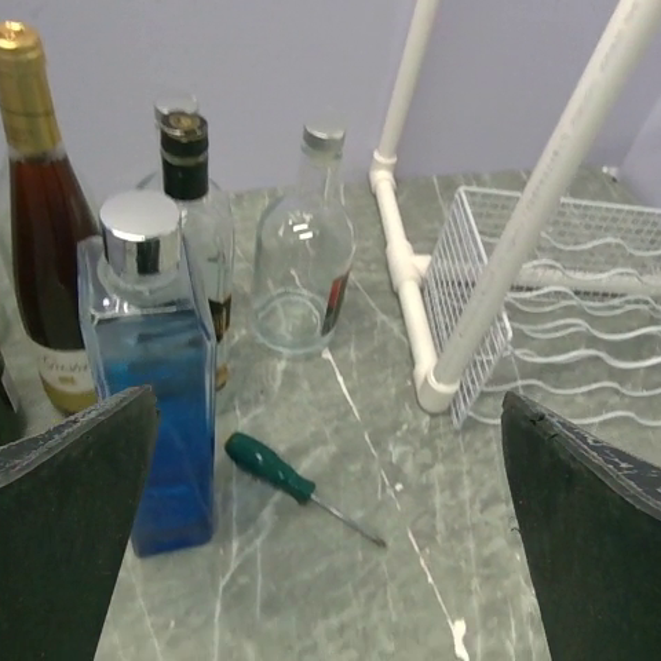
Prompt: Relative to where the hand is now, is the wine bottle @ <51, 219> left or right?
Response: left

Prompt: Give the along-axis distance from the fingertip plane to the wine bottle @ <51, 219>. (in inches) A rough figure will do.
Response: roughly 8 inches

